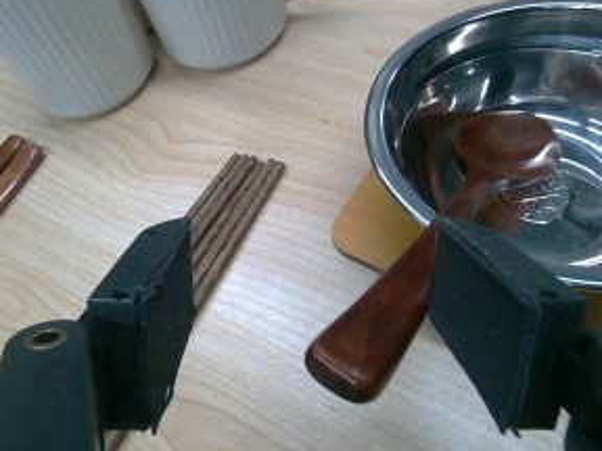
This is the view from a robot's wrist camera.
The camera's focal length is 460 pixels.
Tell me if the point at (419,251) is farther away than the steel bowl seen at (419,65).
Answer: no
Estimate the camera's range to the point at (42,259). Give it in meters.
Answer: 0.226
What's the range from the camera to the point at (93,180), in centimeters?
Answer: 25.1
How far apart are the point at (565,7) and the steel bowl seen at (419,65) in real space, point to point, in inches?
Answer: 2.5
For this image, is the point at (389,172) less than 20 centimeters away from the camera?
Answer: yes
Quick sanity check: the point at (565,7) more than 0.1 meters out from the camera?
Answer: yes
